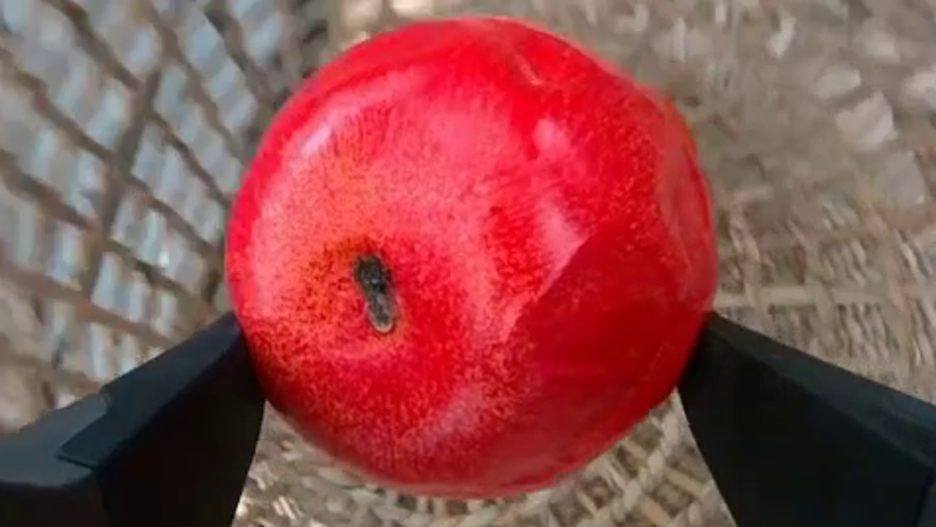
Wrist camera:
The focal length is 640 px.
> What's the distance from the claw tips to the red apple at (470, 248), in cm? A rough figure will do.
approx 4 cm
